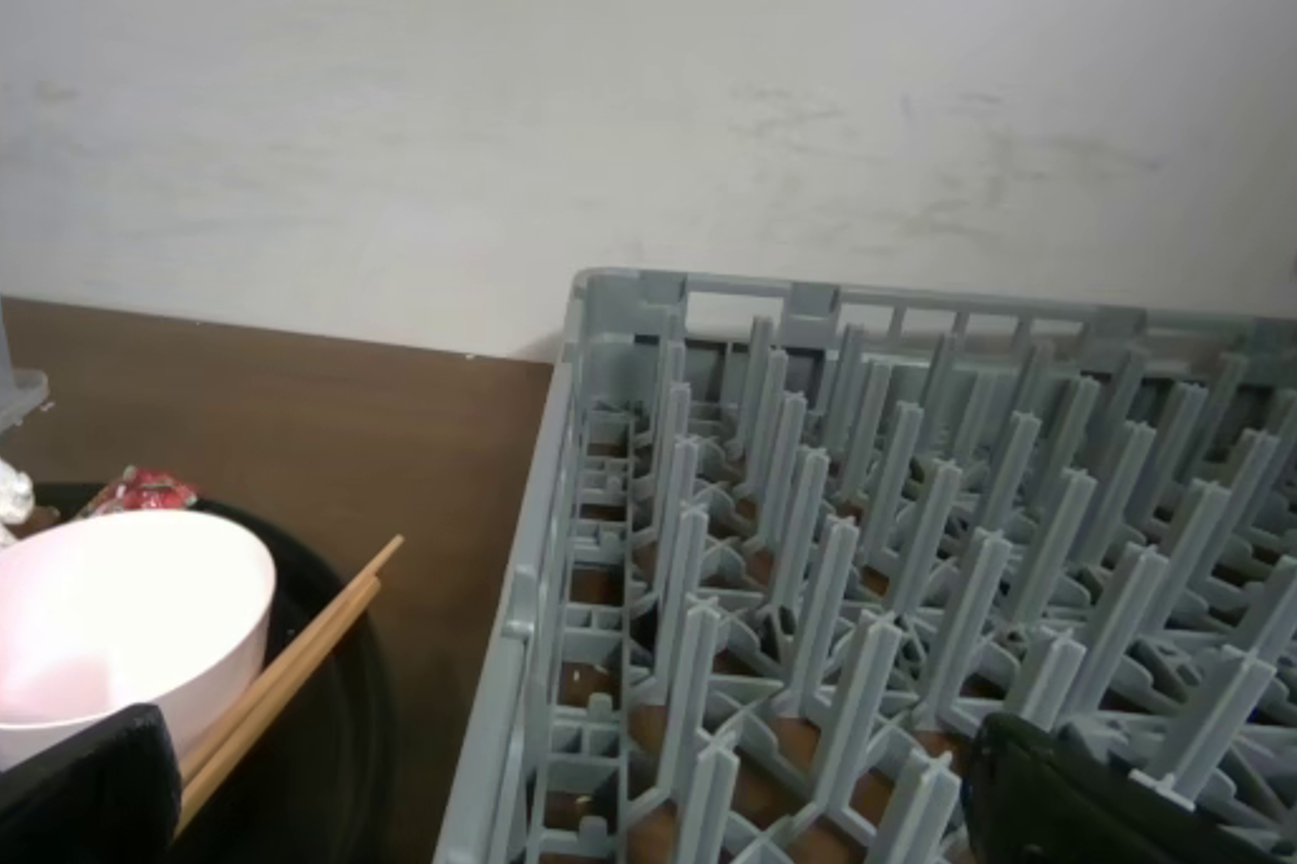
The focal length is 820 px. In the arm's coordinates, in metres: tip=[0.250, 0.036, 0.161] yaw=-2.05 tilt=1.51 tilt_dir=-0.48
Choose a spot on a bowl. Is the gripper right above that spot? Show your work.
Bowl: at (91, 628)
Going straight down, the gripper lands: below the image
Error right in the image ≈ -0.187 m
Error up in the image ≈ 0.191 m
Image right, in the arm's axes = (cos(yaw), sin(yaw)) = (cos(-2.05), sin(-2.05)) = (-0.461, -0.887)
Image up, in the arm's axes = (-sin(yaw), cos(yaw)) = (0.887, -0.461)
Move = error right · image right + error up · image up = -0.187 · (-0.461, -0.887) + 0.191 · (0.887, -0.461) = (0.256, 0.078) m
New position = tip + move = (0.250, 0.036) + (0.256, 0.078) = (0.506, 0.114) m
Length of the move = √(0.256² + 0.078²) = 0.268 m
Lined up (within 0.02 m)? 0.268 ≥ 0.02, so no
